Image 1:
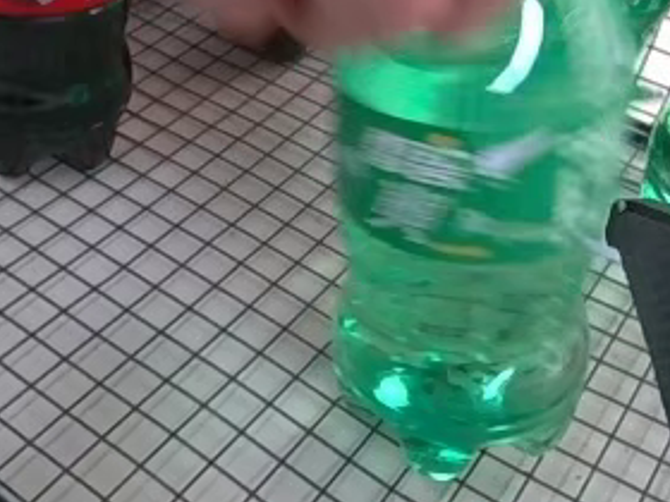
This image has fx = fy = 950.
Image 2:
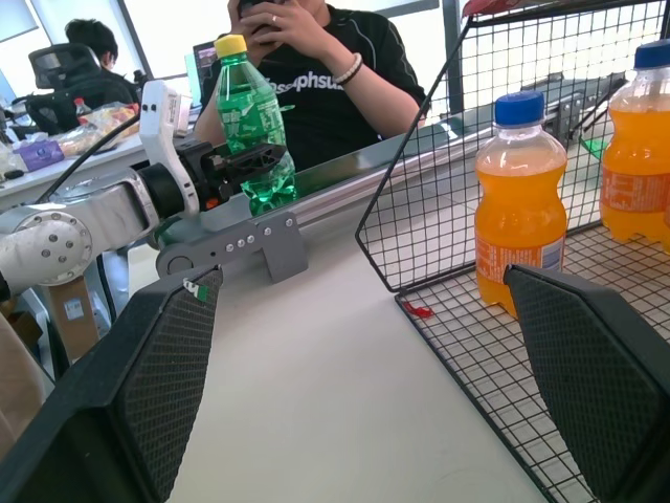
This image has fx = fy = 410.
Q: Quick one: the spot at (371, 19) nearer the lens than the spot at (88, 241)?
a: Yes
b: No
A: b
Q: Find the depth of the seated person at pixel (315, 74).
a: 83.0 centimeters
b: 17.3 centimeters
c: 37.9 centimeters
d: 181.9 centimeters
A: a
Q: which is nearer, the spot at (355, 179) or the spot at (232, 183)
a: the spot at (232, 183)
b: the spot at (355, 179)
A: a
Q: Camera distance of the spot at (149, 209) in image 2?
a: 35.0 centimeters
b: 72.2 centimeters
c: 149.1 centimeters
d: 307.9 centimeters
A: a
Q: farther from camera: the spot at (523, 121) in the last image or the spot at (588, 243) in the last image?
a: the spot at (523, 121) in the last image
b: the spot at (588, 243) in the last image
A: b
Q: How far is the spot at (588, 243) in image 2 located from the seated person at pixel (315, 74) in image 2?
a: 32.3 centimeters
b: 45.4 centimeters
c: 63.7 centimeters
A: c
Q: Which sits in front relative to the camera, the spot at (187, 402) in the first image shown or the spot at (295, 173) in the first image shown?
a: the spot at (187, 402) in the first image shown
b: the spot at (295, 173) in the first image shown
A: a
